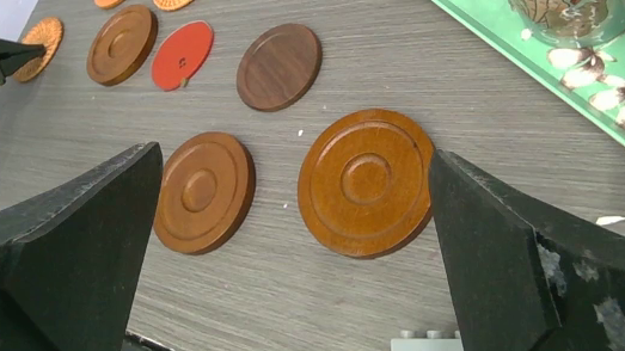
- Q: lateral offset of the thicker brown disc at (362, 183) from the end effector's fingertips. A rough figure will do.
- Best guess: 2 inches to the right.
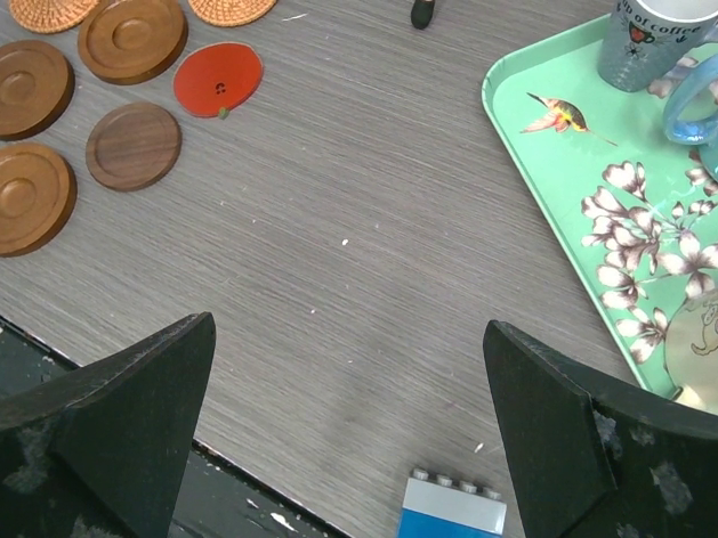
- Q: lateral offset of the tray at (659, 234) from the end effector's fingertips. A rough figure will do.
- Best guess: 9 inches to the right.
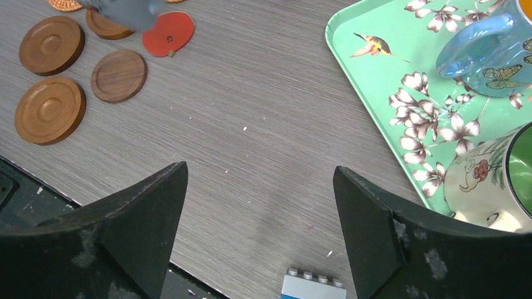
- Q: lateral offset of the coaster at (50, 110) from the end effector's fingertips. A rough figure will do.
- Best guess: 13 inches to the left.
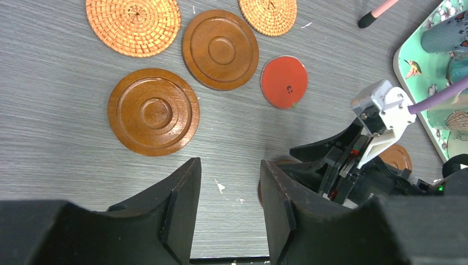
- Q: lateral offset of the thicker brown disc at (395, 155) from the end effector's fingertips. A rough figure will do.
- Best guess: 12 inches to the right.
